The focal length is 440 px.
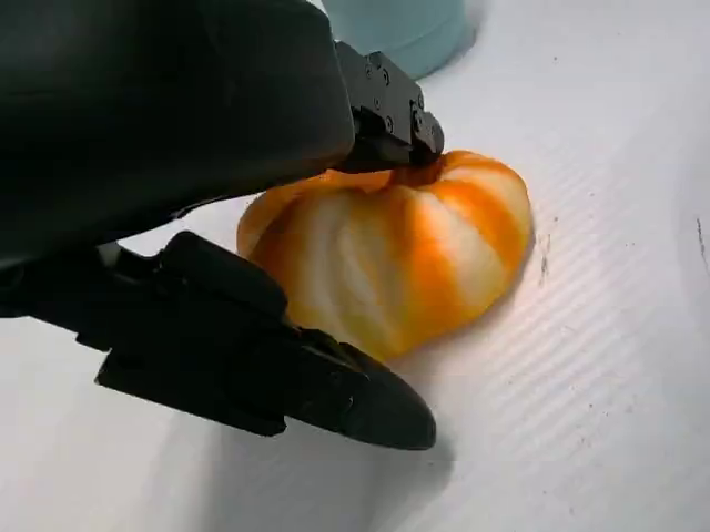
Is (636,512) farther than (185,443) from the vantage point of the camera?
No

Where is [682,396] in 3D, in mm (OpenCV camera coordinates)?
(79, 32, 106)

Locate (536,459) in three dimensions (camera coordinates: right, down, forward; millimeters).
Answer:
(44, 49, 110)

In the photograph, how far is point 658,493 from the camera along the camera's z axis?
0.318 ft

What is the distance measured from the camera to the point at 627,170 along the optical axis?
0.146 metres

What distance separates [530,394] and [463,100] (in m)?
0.141

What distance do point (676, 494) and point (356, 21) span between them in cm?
19.9

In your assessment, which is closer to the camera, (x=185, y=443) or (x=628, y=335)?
(x=628, y=335)

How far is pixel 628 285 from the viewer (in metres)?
0.126

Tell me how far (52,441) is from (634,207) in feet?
0.796

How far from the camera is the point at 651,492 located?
97 mm

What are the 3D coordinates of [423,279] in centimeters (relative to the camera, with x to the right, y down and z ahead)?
(1.8, 0.3, 12.4)

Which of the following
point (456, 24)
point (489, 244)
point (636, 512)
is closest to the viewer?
point (636, 512)

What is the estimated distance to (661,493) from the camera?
0.317 ft

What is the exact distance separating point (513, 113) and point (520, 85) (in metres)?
0.019

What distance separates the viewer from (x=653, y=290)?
12.3cm

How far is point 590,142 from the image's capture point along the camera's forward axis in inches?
6.26

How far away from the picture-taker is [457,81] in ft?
0.698

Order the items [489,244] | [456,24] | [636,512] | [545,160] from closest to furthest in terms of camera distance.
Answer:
[636,512]
[489,244]
[545,160]
[456,24]

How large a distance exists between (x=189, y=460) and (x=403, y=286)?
0.099m

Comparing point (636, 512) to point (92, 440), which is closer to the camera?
point (636, 512)

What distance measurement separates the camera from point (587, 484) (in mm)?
102
